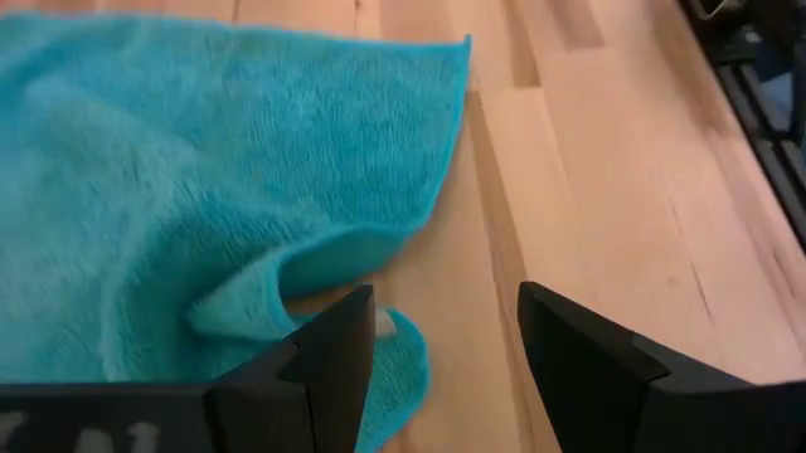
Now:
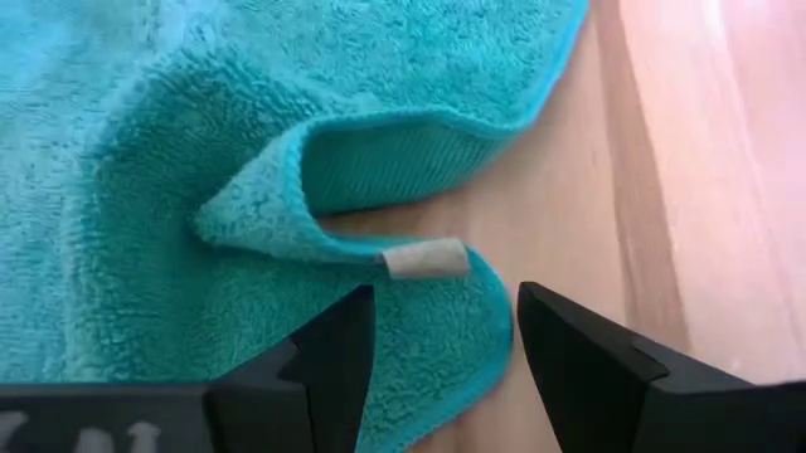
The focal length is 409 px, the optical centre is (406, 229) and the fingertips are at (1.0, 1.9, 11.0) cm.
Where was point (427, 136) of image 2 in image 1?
[359, 242]
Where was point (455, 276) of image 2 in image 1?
[387, 335]
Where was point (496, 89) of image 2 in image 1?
[403, 187]
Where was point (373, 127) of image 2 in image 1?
[325, 247]
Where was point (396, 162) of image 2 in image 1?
[338, 261]
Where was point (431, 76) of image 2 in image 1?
[354, 179]
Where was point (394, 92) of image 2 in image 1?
[328, 194]
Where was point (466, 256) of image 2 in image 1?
[391, 321]
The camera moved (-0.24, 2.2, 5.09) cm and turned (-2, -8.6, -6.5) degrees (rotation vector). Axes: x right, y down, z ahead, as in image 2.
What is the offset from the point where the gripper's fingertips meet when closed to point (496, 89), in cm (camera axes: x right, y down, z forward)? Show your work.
Match in image 1: (403, 187)
Lens distortion: small
With the camera's turn undone = (403, 187) rotated by (2, 8.6, 6.5) degrees = (470, 175)
Shift in y = 175 - 89 = 86 px
Pixels from centre = 175 - 229 = -54 px
Depth = (focal length * move down - pixels from centre * move ahead) / shift = (409 * 2.2 - (-54) * 5.09) / 86 = (899.8 - (-274.86)) / 86 = 1174.66 / 86 = 13.7 cm
Right of the camera = (x - centre x) * depth / focal length = (496 - 406) * 13.7 / 409 = 3.0 cm
Down from the camera = (y - centre y) * depth / focal length = (89 - 229) * 13.7 / 409 = -4.7 cm
From the fingertips = (right, down, depth) - fingertips = (3.0, -4.7, 13.7) - (1.0, 1.9, 11.0) = (2.0, -6.6, 2.7) cm
Between the fingers? no
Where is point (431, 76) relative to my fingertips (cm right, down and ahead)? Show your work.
Match in image 1: (354, 179)
Lens distortion: small
With the camera's turn undone = (354, 179) rotated by (2, 8.6, 6.5) degrees = (422, 163)
Shift in y = 163 - 76 = 87 px
Pixels from centre = 163 - 229 = -66 px
Depth = (focal length * move down - pixels from centre * move ahead) / shift = (409 * 2.2 - (-66) * 5.09) / 87 = (899.8 - (-335.94)) / 87 = 1235.74 / 87 = 14.2 cm
Right of the camera = (x - centre x) * depth / focal length = (431 - 406) * 14.2 / 409 = 0.9 cm
Down from the camera = (y - centre y) * depth / focal length = (76 - 229) * 14.2 / 409 = -5.3 cm
From the fingertips = (right, down, depth) - fingertips = (0.9, -5.3, 14.2) - (1.0, 1.9, 11.0) = (-0.1, -7.2, 3.2) cm
Between the fingers? no
